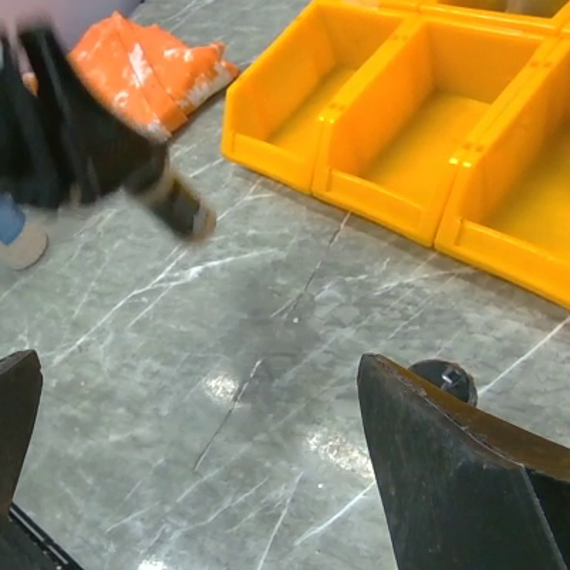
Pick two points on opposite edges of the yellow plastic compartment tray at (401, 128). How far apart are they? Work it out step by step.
Actual size ≈ 18.2 cm
Opposite edges: (359, 213), (473, 23)
Size in the image = √((473 − 359)² + (213 − 23)²) = 222 px
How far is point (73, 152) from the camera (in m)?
0.299
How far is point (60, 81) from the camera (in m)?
0.288
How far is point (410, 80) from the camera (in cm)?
50.1
